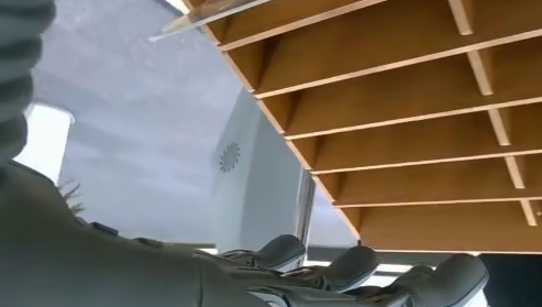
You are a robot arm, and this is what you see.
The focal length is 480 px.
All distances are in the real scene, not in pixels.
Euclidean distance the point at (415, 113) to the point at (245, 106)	1.385 meters
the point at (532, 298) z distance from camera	0.649 meters
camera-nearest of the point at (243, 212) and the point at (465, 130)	the point at (465, 130)
